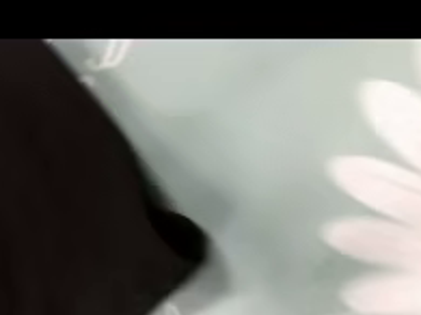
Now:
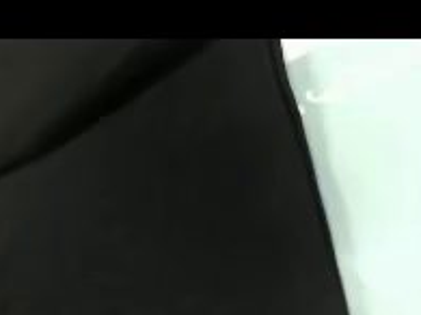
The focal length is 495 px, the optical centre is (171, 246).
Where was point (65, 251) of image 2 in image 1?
out of view
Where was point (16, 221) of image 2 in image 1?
out of view
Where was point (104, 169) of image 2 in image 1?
out of view
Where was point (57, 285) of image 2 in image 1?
out of view
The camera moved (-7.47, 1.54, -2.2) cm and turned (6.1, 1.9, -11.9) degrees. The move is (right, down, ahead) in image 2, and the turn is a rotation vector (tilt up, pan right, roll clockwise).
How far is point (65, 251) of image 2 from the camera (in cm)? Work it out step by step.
Match in image 1: out of view, so can't triangulate
Estimated depth ≈ 27.2 cm
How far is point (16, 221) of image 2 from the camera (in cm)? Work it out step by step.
Match in image 1: out of view, so can't triangulate
Estimated depth ≈ 28.3 cm
